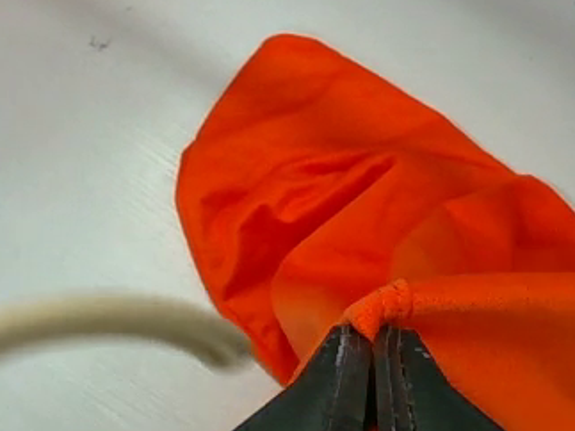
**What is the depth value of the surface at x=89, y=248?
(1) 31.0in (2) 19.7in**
2

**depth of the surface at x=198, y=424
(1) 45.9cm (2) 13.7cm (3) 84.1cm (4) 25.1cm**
1

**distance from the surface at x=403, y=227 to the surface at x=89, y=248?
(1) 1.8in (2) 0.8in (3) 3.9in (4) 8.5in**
4

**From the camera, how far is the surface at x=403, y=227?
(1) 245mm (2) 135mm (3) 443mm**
3

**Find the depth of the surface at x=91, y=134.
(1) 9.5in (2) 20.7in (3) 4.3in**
2

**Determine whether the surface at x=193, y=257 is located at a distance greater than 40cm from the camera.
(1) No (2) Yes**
2

